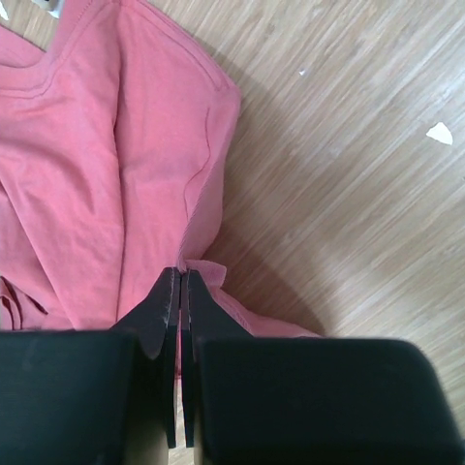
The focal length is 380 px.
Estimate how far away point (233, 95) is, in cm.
25.7
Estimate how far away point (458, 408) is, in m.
0.243
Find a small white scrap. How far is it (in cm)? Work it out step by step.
Position in the image: (440, 133)
Endpoints: (432, 127), (450, 144)
Apparent size = √((450 − 432)² + (144 − 127)²) = 25 px
Actual size ≈ 1.4 cm
Depth = focal length × actual size / apparent size = 380 × 1.4 / 25 = 21.3 cm
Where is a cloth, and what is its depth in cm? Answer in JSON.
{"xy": [91, 142], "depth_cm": 31.1}
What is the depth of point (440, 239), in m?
0.227
